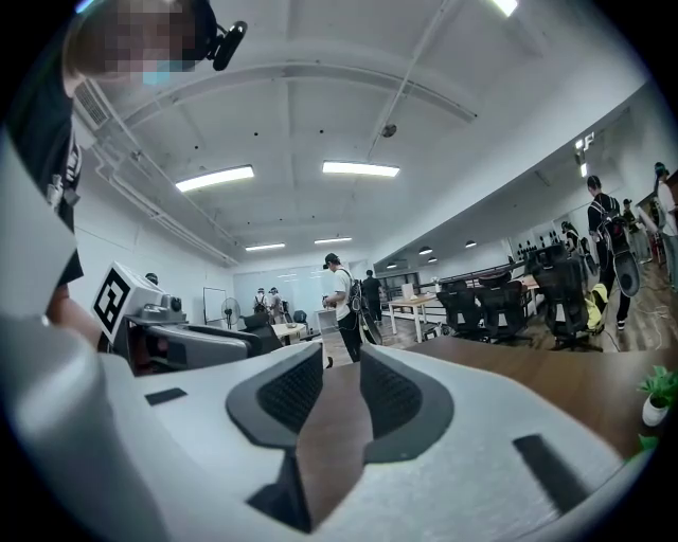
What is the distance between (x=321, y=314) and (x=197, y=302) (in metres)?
3.660

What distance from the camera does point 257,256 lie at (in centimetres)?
560.3

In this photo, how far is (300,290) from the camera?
551.3cm

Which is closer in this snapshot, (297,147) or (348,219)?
(297,147)

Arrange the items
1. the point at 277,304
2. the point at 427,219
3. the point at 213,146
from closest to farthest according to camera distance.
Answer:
the point at 213,146 < the point at 427,219 < the point at 277,304

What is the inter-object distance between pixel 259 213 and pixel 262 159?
2.061m

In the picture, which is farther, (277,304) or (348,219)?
(348,219)

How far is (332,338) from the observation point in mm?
4083

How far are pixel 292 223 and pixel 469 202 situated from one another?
489.8 cm

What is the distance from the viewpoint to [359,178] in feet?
11.354

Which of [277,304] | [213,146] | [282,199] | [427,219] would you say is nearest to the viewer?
[213,146]

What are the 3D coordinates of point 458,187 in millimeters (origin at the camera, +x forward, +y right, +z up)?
(2343, 2122, 1396)

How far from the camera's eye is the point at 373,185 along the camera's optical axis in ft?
12.351

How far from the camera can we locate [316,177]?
3.287 m

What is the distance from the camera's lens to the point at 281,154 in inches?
97.62

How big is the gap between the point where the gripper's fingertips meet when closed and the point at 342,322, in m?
1.870

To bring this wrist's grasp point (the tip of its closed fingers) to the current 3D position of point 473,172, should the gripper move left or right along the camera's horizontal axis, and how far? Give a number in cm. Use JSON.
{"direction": "right", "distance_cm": 218.8}

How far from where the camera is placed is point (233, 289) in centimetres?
522.3

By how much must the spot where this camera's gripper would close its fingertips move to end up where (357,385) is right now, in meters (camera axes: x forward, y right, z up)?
(0.401, 0.069, -0.396)

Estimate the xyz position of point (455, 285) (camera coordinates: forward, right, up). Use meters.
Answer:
(1.772, 1.451, -0.261)

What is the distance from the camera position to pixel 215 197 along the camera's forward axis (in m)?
3.117

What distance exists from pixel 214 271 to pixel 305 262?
3.132m

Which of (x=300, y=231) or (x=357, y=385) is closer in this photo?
(x=357, y=385)

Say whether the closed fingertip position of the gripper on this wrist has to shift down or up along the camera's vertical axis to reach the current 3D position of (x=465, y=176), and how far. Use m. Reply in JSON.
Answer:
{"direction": "up", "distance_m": 1.583}

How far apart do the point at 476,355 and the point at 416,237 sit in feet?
12.096

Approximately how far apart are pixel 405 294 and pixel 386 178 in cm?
278.1

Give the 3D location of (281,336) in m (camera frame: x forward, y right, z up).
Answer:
(1.813, -0.739, -0.884)
